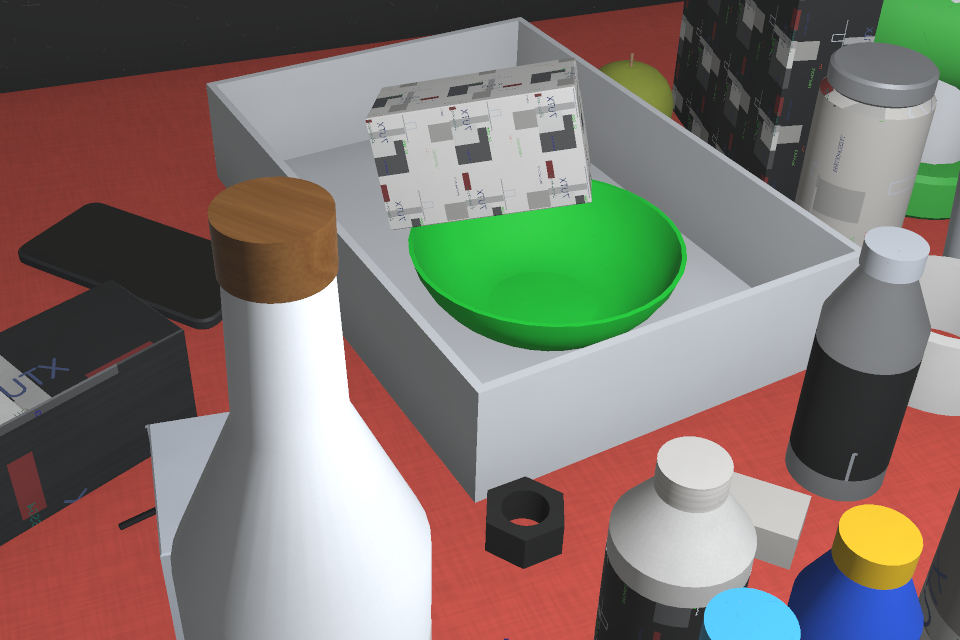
<question>Which sits in front relative to the camera, the bottle at pixel (862,370) or the bowl at pixel (554,270)? Reply in plain English.</question>
<answer>In the comparison between the bottle at pixel (862,370) and the bowl at pixel (554,270), the closer to the camera is the bottle.</answer>
<question>Any idea how far the phone at pixel (132,261) is from the jar at pixel (867,137)? Reply in plain English.</question>
<answer>The estimated distance from the jar at pixel (867,137) to the phone at pixel (132,261) is 46.8 cm.</answer>
<question>Which is at a greater distance from the camera, the point at (653,236) or the point at (283,451)? Reply in plain English.</question>
<answer>Of the point at (653,236) and the point at (283,451), the one farther from the camera is the point at (653,236).</answer>
<question>I'd like the distance from the camera to the phone at pixel (132,261). Reply in plain English.</question>
<answer>The phone at pixel (132,261) appears at a camera distance of 77.8 cm.</answer>
<question>Roughly how far is the bottle at pixel (862,370) from the bowl at pixel (554,270) in the actual scene? Reply in plain English.</question>
<answer>The segment joining the bottle at pixel (862,370) and the bowl at pixel (554,270) has a length of 25.2 cm.</answer>
<question>Using depth, how far is the point at (653,236) from the point at (26,446)? Reply in plain English.</question>
<answer>The point at (653,236) and the point at (26,446) are 39.5 cm apart.</answer>
<question>Which lies at a shorter distance from the camera: the point at (26,446) or the jar at pixel (867,137)? Reply in plain English.</question>
<answer>Measured from the camera, the closer of the point at (26,446) and the jar at pixel (867,137) is the point at (26,446).</answer>
<question>Could you check which is nearer to the camera, the point at (569,101) or the point at (215,419)? Reply in plain English.</question>
<answer>The point at (569,101) and the point at (215,419) differ in depth, and the closer of them is the point at (215,419).</answer>
